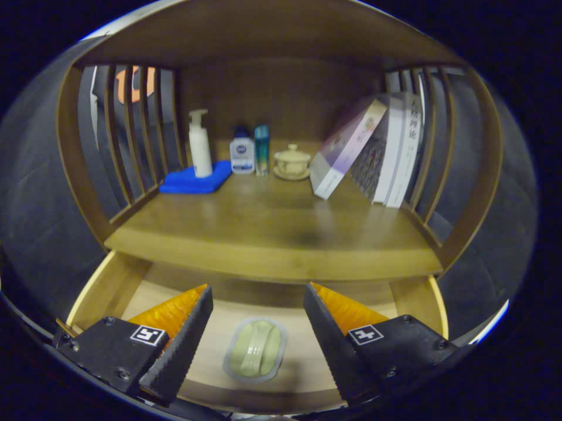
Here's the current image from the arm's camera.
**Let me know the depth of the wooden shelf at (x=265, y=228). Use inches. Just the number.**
11

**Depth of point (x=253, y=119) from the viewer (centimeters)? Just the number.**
40

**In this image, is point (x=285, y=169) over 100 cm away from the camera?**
No

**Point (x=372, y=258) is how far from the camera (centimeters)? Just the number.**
22

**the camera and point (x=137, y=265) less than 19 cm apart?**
No

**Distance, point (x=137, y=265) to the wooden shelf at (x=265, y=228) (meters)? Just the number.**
0.26

